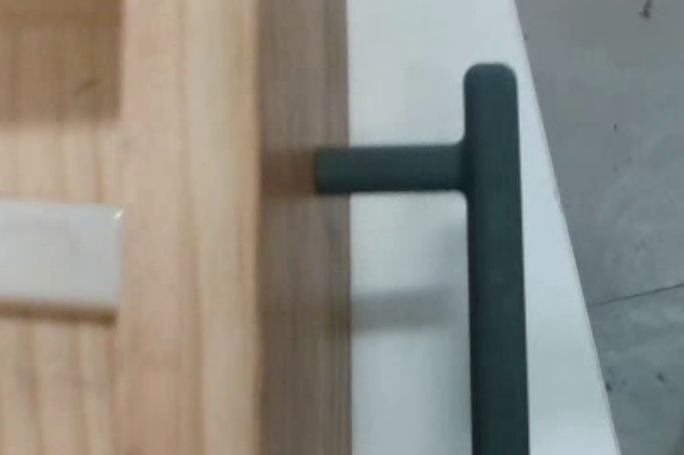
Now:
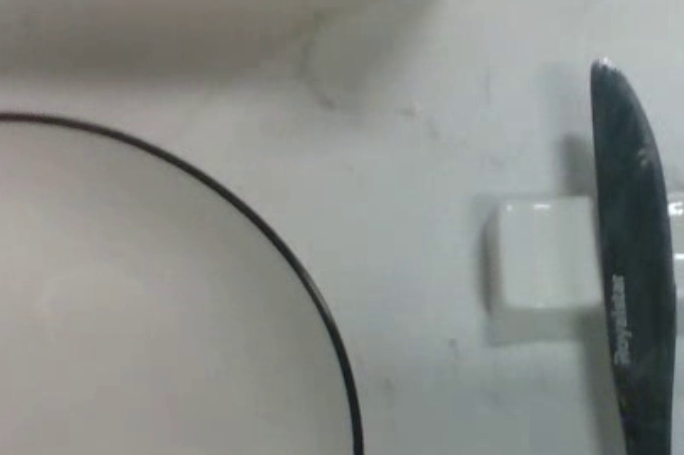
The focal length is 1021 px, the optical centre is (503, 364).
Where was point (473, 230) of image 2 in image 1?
out of view
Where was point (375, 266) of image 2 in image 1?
out of view
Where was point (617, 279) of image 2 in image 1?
out of view
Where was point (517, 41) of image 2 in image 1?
out of view
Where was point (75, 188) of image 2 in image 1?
out of view
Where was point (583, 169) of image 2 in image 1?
out of view
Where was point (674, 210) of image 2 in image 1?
out of view
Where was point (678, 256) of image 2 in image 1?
out of view
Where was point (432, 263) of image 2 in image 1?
out of view
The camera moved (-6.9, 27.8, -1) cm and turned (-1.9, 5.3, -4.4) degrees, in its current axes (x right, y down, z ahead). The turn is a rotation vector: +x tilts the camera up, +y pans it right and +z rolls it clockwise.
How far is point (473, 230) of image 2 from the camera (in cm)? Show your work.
In image 1: out of view, so can't triangulate
Depth ≈ 28.8 cm
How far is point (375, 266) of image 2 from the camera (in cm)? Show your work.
In image 1: out of view, so can't triangulate
Depth ≈ 28.5 cm
